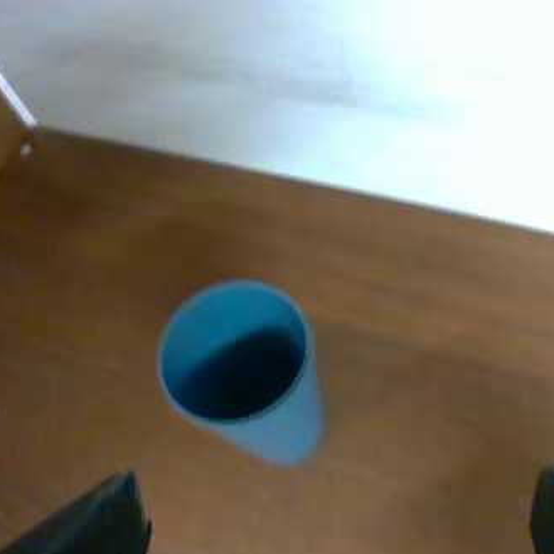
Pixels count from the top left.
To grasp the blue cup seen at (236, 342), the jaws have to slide left.
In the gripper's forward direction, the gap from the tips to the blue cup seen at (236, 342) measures 26.9 cm.
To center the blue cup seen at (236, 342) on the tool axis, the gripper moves 7.8 cm to the left and 12.5 cm down.
